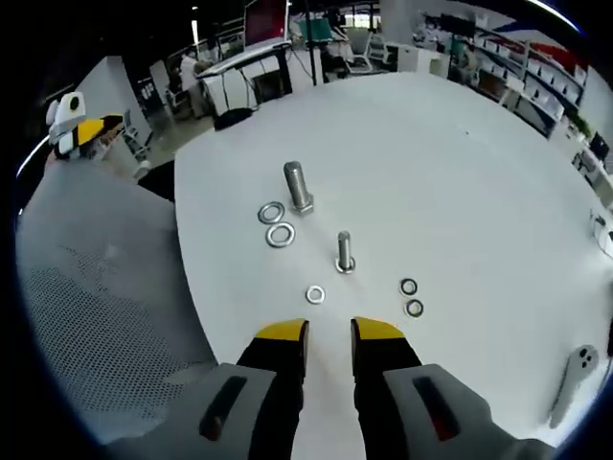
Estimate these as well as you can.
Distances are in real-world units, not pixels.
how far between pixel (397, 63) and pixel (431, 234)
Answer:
about 3.879 metres
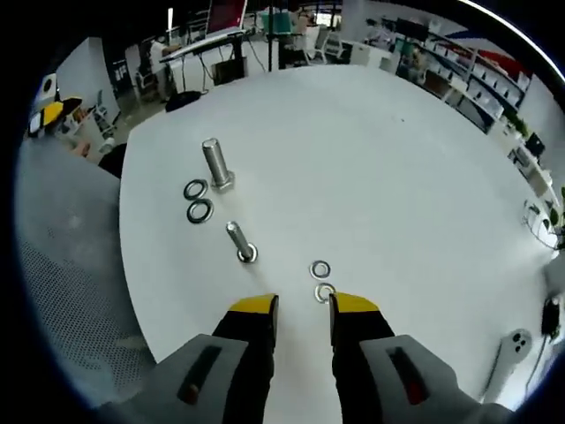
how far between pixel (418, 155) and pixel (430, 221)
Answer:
about 0.145 metres
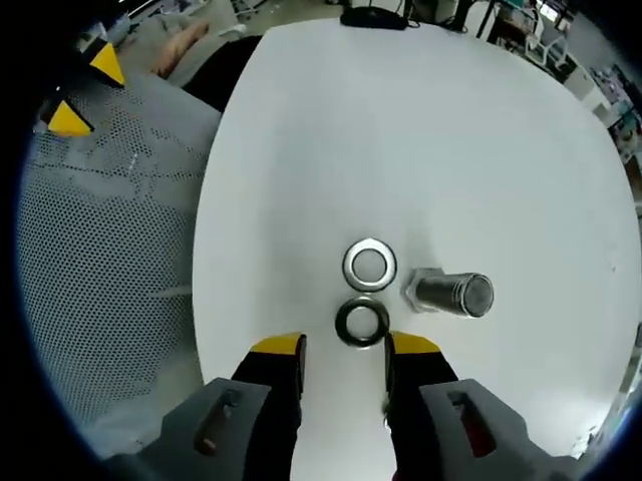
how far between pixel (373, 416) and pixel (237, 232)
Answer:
about 0.178 metres
